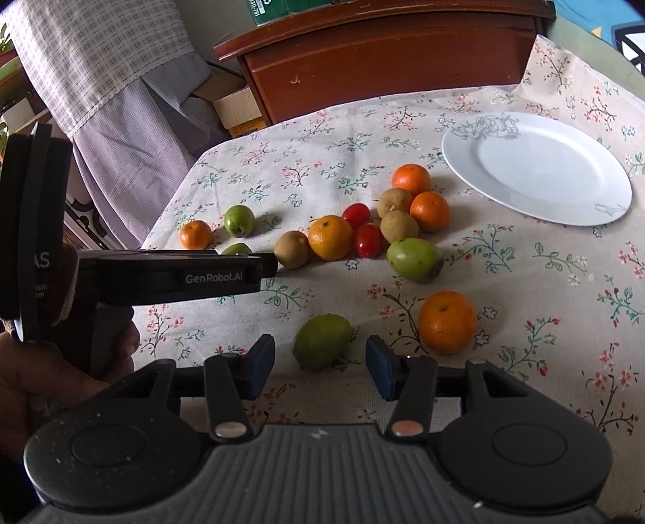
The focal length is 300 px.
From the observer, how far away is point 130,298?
4.43 inches

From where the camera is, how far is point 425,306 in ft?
0.508

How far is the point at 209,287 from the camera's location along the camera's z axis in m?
0.137

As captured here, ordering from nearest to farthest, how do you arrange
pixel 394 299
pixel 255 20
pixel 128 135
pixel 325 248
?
pixel 394 299, pixel 325 248, pixel 255 20, pixel 128 135

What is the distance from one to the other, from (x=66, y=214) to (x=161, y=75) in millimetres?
457

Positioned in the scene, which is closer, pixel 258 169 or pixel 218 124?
pixel 258 169

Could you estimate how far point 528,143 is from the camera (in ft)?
0.804

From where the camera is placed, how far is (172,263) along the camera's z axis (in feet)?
0.398

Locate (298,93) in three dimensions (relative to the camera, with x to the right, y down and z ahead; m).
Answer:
(-0.029, -0.267, 0.394)

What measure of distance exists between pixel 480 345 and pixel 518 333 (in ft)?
0.084

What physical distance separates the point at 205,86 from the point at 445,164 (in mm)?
592

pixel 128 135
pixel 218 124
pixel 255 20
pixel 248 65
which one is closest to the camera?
pixel 255 20

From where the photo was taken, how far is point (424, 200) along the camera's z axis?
205mm

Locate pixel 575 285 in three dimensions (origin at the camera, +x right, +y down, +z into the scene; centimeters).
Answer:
(17.2, 1.0, 14.6)

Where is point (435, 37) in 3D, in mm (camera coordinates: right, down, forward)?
(158, -316, 291)

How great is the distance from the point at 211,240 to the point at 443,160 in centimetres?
25.2

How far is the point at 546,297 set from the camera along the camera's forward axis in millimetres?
151

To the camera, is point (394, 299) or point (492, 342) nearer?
point (492, 342)

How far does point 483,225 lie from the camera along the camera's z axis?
0.201 meters

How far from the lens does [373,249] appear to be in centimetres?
20.8

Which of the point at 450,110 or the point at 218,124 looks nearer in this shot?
the point at 450,110

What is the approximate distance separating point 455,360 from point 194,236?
0.819 feet

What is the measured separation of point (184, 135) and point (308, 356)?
58.2cm
